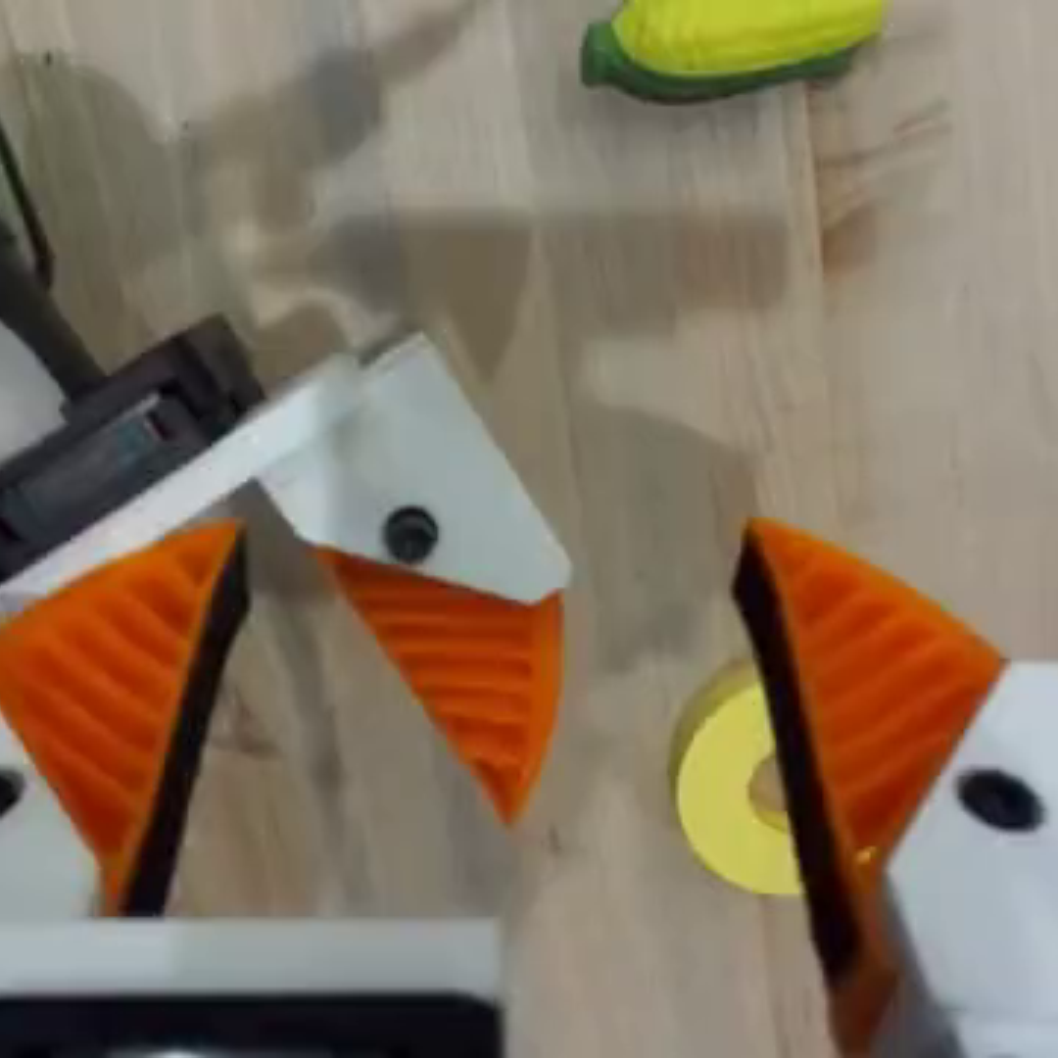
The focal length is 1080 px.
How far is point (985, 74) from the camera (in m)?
0.347
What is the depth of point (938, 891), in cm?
10.5
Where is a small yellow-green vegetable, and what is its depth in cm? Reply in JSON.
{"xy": [686, 48], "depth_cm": 31.3}
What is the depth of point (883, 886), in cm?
10.9
